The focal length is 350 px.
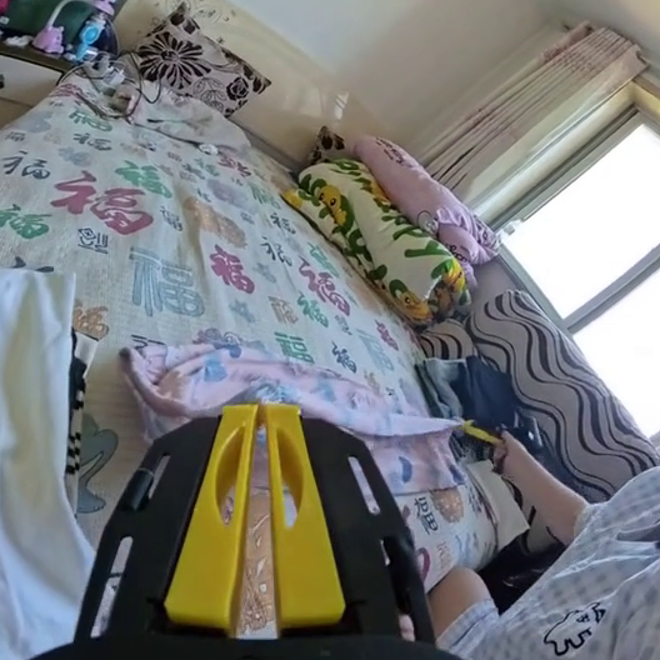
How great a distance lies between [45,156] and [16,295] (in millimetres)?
666

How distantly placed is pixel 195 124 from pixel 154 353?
4.072 feet

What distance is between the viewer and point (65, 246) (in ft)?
1.441

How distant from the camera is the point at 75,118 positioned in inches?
29.42

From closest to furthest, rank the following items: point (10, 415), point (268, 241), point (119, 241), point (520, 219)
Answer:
point (10, 415)
point (119, 241)
point (268, 241)
point (520, 219)

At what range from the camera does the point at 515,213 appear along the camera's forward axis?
1.965 m

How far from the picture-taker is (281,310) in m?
0.783

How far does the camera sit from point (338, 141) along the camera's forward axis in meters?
1.932

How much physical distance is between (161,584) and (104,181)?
84.1 centimetres

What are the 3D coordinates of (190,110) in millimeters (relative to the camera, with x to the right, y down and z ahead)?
(-526, -951, 1271)

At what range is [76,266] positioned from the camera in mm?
431

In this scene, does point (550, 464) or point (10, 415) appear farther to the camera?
point (550, 464)

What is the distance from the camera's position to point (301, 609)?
53mm

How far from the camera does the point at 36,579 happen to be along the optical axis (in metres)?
0.105

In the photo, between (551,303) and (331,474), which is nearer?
(331,474)

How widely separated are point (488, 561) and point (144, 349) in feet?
3.765

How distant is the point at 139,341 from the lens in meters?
0.432

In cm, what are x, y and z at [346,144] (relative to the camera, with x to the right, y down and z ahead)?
(13.5, -109.4, 197.0)

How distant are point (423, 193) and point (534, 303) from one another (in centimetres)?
67.8

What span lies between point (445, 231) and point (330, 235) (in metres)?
0.500

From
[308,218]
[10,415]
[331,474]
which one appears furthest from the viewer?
[308,218]

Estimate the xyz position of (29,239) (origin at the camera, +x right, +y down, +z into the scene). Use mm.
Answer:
(-434, -161, 395)

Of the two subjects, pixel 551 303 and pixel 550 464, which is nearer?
pixel 550 464
